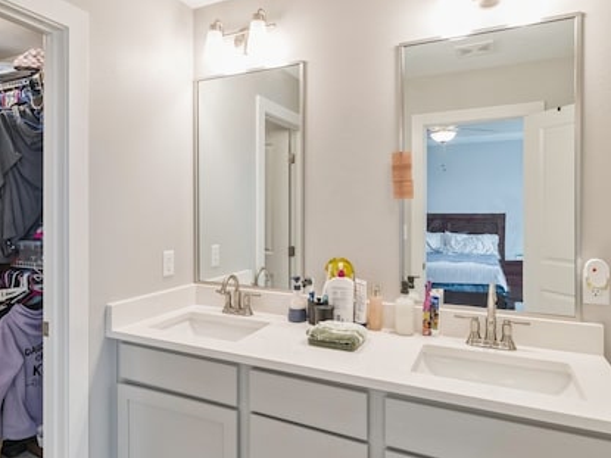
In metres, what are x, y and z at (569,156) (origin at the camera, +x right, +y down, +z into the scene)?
(0.92, -0.26, 1.66)

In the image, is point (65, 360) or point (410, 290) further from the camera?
point (410, 290)

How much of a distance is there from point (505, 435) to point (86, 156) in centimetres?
163

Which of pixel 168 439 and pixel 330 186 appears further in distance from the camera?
pixel 330 186

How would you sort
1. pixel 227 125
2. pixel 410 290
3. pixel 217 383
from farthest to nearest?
pixel 227 125
pixel 410 290
pixel 217 383

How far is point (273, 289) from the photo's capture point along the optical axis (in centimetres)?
209

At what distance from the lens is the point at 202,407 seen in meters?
1.57

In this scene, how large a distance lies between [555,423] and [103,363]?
5.06ft

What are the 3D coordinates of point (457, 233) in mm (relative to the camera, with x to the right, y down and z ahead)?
(589, 15, 1810)

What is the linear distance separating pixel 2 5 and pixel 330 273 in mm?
1546

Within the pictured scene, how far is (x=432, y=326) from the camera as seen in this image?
5.78ft

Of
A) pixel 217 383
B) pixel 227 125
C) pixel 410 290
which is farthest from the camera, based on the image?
pixel 227 125

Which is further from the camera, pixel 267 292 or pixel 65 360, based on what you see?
pixel 267 292

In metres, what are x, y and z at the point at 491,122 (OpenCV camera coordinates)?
(0.70, -0.41, 1.75)

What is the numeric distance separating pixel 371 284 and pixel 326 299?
0.21 meters

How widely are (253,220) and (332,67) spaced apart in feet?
2.63

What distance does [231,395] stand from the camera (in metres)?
1.53

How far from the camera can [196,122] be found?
222cm

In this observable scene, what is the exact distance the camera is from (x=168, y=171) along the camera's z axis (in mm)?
2057

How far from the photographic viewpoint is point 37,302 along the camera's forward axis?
2.33m

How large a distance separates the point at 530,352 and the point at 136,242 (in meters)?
1.58

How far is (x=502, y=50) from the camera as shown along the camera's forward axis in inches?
67.8

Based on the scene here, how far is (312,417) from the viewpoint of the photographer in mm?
1424
